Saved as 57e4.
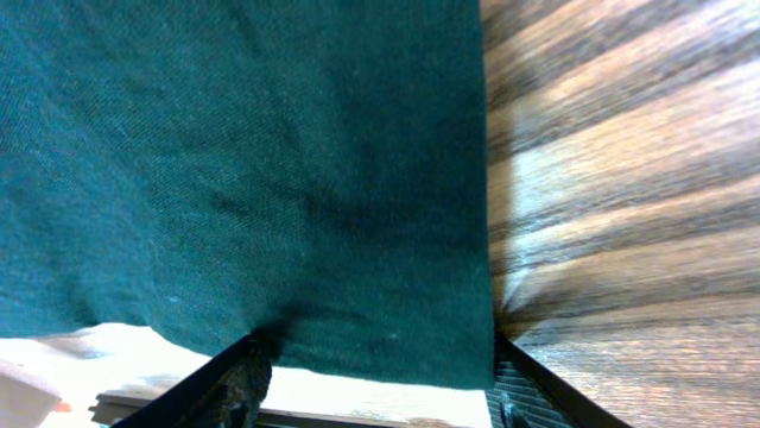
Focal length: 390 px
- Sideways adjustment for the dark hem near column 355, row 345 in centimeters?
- 0.5 cm left
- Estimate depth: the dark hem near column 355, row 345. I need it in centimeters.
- 10.2 cm
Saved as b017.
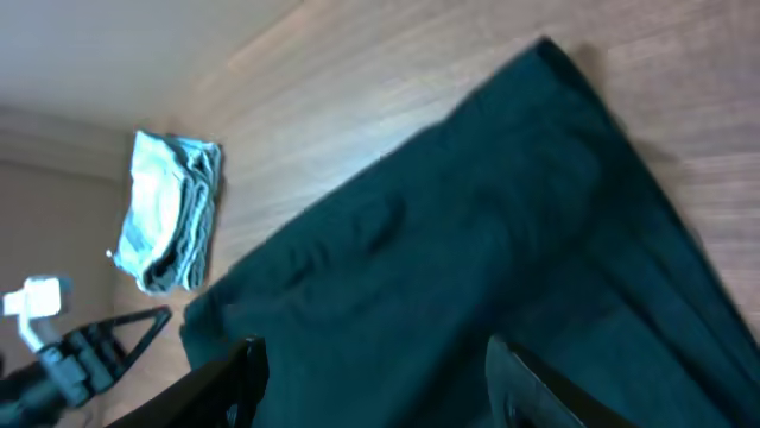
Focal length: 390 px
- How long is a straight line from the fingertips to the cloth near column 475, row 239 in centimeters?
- 16.3 cm
